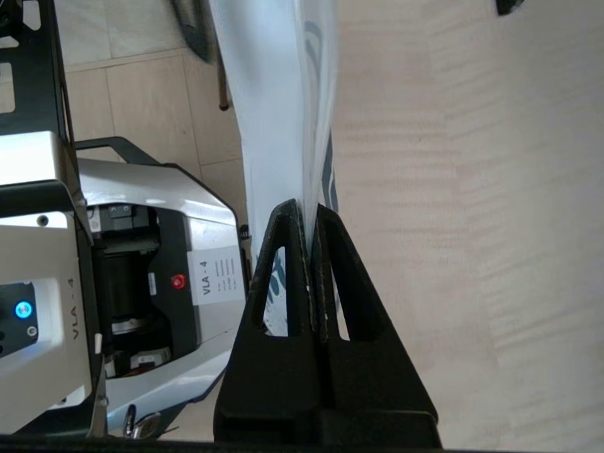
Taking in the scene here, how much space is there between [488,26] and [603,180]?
12.9 centimetres

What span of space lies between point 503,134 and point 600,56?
3.51 inches

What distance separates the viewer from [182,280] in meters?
0.75

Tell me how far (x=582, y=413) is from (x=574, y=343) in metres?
0.04

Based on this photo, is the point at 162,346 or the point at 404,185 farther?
the point at 162,346

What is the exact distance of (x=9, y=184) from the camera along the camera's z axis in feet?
1.30

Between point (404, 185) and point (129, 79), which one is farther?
point (129, 79)

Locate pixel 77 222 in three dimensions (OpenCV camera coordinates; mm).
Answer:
(-252, -5, 433)

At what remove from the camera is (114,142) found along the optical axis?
2.661 feet

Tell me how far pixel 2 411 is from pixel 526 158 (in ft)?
1.33

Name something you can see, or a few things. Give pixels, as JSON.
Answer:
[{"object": "film", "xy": [279, 101]}]

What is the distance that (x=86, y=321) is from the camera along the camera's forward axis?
1.371 ft

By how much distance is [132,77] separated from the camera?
3.537 ft

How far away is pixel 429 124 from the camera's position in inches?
10.89

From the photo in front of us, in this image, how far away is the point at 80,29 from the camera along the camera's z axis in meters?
1.09

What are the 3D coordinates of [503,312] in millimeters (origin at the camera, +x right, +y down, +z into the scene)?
(128, 55, 269)

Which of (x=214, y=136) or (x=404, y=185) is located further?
(x=214, y=136)

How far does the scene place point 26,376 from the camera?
0.31 m
